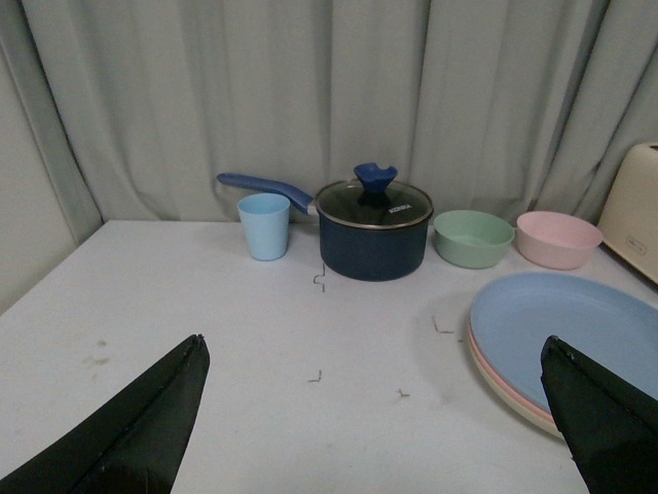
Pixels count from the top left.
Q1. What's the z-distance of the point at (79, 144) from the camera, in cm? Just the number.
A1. 63.3

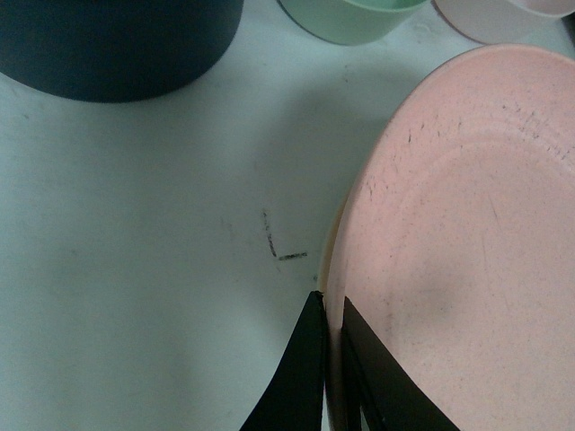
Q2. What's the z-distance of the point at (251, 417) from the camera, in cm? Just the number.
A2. 6.1

